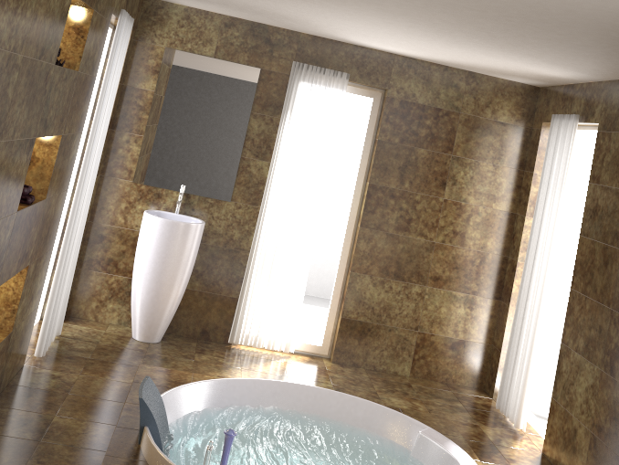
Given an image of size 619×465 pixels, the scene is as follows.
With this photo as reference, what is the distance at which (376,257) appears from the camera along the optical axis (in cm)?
654

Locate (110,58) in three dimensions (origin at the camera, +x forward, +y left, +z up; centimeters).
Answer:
(509, 130, 112)

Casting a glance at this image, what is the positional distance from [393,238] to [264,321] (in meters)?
1.19

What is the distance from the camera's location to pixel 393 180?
6.46 meters

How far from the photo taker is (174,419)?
459 cm

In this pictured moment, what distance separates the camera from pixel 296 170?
6.34m

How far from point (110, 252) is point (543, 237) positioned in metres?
3.27

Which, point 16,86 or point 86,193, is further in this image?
point 86,193

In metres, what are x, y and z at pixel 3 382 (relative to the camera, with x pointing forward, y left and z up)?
(4.69, 1.66, -0.78)

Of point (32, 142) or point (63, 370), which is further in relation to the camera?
point (63, 370)

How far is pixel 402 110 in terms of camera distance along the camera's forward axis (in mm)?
6390

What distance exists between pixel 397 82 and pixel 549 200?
151 centimetres

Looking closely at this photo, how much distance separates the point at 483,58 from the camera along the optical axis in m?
5.51

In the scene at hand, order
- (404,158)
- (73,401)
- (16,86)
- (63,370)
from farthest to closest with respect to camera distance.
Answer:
1. (404,158)
2. (63,370)
3. (73,401)
4. (16,86)

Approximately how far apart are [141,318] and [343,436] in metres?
1.90

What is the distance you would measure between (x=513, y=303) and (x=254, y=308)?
204 cm

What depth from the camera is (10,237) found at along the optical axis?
3.91m

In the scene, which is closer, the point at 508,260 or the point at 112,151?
the point at 112,151

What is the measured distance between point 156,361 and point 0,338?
59.3 inches

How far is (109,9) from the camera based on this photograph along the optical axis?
15.6 feet

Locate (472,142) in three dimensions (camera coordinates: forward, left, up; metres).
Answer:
(6.48, -1.35, 0.73)

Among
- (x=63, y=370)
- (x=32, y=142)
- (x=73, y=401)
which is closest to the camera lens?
(x=32, y=142)

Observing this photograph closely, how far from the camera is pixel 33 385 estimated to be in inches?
193
